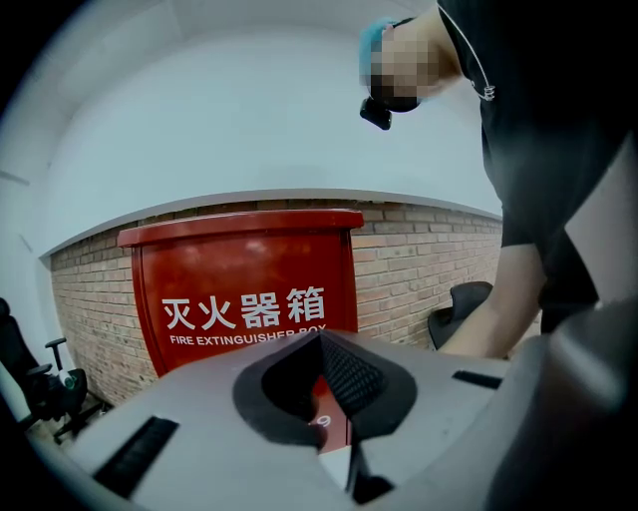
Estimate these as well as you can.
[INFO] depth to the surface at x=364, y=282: 62.5 cm.
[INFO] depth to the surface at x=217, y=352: 15.6 cm.
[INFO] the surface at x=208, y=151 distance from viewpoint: 35.5 cm.
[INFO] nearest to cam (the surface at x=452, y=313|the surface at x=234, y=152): The surface at x=234, y=152.
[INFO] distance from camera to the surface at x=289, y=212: 17.1 cm.
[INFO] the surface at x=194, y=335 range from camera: 14.9 cm.
